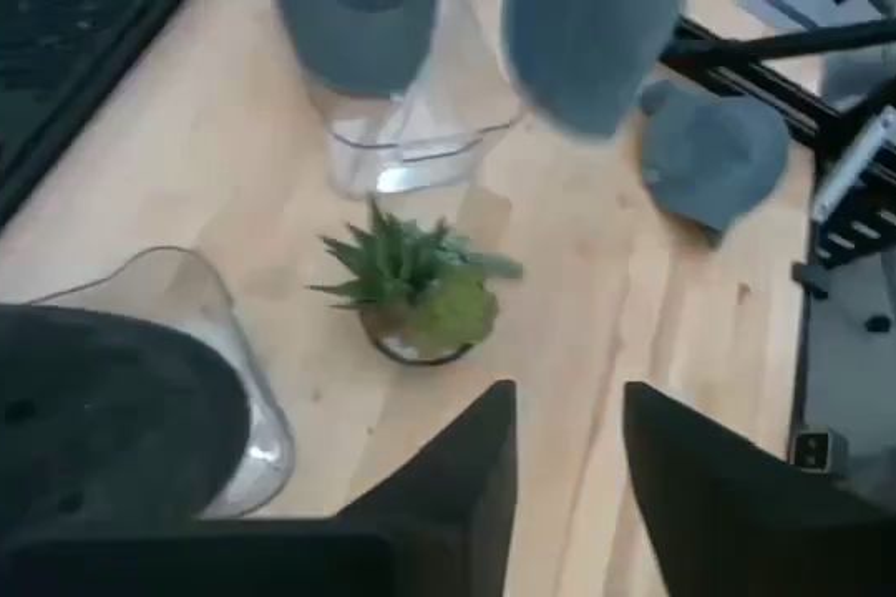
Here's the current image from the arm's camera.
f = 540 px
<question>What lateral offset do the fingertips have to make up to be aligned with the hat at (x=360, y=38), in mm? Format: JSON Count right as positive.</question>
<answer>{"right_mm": -134}</answer>
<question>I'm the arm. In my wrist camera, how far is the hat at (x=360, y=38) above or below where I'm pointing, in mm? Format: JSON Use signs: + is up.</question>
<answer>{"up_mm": 110}</answer>
